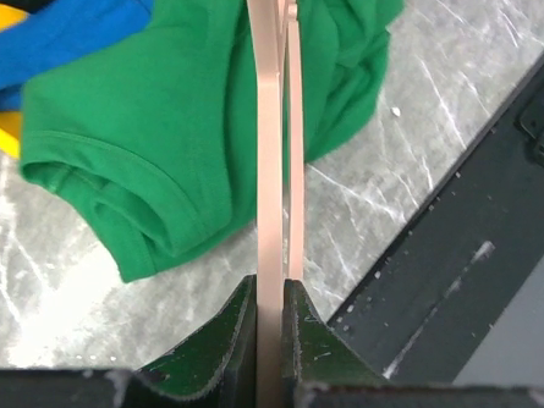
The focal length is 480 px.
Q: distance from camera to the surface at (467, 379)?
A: 0.42 m.
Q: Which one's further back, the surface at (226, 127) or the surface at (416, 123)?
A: The surface at (416, 123).
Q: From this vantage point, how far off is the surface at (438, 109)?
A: 0.45 m.
